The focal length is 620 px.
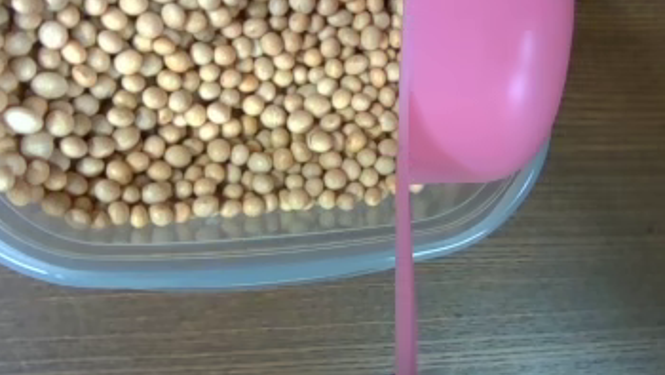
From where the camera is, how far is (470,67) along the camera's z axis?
11.1 centimetres

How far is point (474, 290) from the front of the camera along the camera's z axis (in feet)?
0.85

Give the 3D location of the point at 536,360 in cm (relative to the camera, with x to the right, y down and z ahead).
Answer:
(9.3, 7.8, 26.9)

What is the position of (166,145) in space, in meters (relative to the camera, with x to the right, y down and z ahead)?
(-0.048, -0.012, 0.189)

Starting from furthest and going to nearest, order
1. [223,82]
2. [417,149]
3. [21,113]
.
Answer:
[223,82] → [21,113] → [417,149]

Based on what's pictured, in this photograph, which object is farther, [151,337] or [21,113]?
[151,337]

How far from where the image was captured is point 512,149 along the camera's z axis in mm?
119

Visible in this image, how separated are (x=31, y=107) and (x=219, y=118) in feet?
0.16

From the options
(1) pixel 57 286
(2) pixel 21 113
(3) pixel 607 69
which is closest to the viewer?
(2) pixel 21 113

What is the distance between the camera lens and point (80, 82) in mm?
173

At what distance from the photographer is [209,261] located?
0.547 feet

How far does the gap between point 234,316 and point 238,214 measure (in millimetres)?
71

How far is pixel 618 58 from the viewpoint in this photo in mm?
251

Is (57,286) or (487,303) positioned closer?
(57,286)

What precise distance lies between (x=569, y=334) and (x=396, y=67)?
0.15 m

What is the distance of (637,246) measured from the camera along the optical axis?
10.55 inches

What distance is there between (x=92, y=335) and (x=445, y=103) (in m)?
0.18

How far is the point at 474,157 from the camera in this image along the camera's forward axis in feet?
0.39

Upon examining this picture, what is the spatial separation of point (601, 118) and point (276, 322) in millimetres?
161

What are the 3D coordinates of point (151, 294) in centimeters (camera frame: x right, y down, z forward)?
(-6.6, 3.9, 23.7)

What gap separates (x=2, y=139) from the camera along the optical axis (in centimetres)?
16.1

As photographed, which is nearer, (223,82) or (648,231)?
(223,82)
